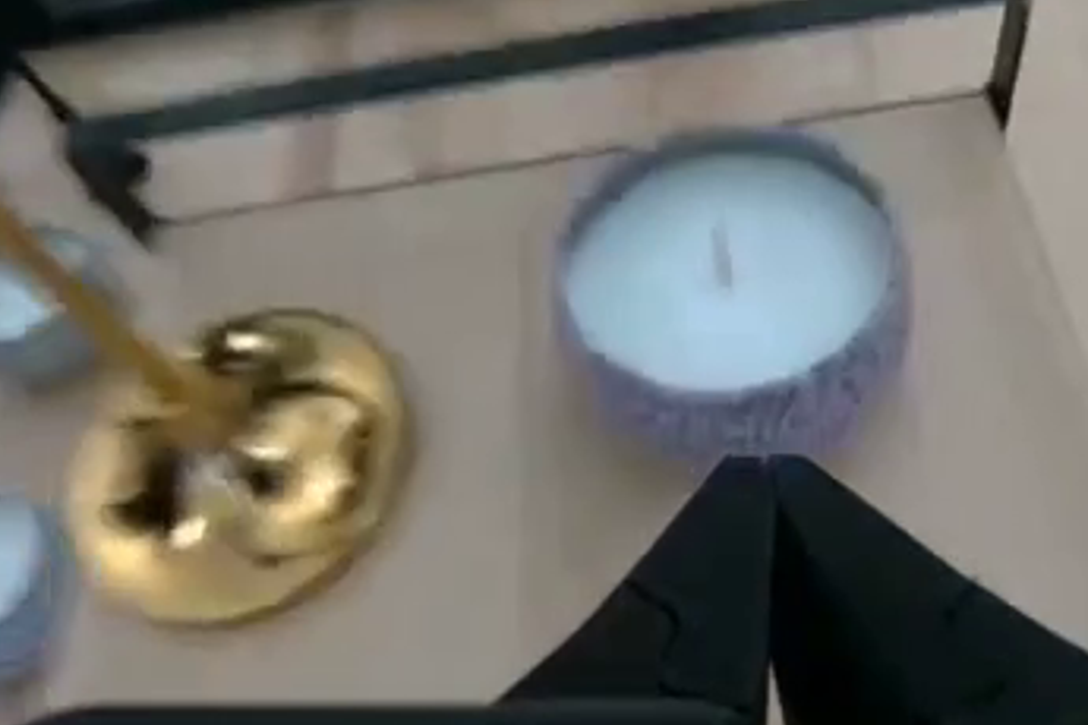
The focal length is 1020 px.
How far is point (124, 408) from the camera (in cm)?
20.3
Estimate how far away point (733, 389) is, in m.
0.161
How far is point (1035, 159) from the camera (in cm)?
40.1
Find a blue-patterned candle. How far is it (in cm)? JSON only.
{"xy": [730, 253], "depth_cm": 17.6}
